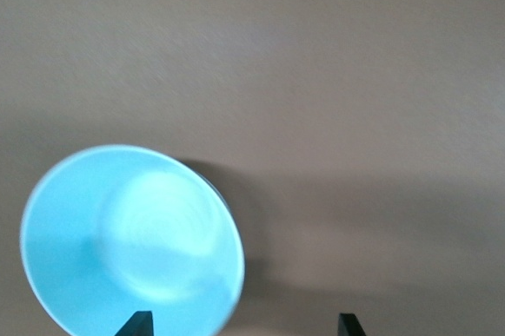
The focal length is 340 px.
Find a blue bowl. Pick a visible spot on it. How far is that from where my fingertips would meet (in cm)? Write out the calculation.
Where the fingertips would meet: at (248, 322), depth ≈ 16.4 cm
Blue bowl: at (128, 233), depth ≈ 21.1 cm
Ahead = object depth − fingertip depth = 21.1 − 16.4 = 4.7 cm
Right of the fingertips ≈ -7.9 cm
Down from the fingertips ≈ -3.9 cm
Distance = √(ahead² + right² + down²) = √(4.7² + (-7.9)² + (-3.9)²) = 10.0 cm
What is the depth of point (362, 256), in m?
0.211
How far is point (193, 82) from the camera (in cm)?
19.4
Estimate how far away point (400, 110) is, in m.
0.191
